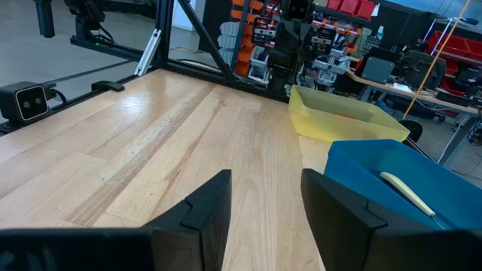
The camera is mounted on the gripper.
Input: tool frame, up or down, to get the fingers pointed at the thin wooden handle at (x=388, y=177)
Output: Down
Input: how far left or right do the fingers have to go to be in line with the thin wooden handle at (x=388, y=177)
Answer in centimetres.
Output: Right by 25.9 cm
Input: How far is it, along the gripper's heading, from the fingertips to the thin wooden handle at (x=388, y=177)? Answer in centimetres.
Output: 29.8 cm
